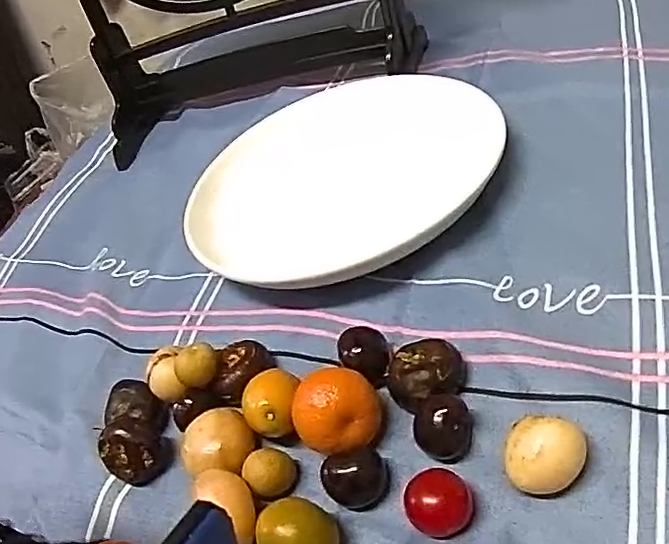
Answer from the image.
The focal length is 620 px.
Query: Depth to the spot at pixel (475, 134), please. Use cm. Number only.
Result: 45.1
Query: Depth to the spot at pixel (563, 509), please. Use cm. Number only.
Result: 25.1
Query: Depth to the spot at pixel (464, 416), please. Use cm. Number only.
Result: 29.0
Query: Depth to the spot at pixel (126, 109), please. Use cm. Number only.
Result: 70.1
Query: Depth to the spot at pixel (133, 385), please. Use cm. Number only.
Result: 39.4
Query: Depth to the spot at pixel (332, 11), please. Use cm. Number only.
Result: 79.5
